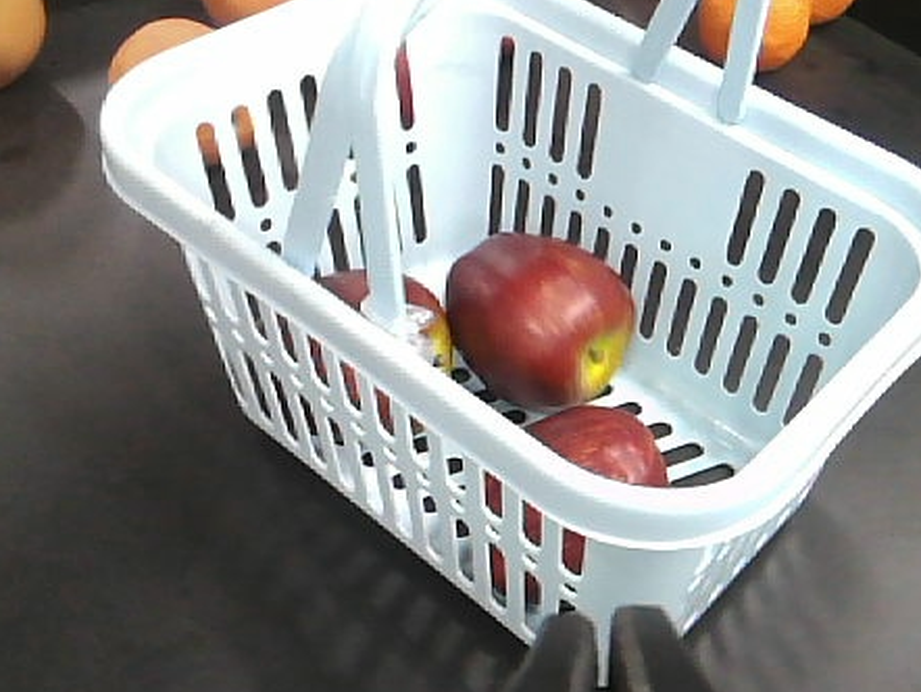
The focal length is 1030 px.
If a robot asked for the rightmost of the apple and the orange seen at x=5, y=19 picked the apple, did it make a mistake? no
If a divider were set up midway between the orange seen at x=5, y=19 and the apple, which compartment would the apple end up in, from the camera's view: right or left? right
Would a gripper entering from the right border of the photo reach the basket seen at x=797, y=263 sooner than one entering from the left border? yes
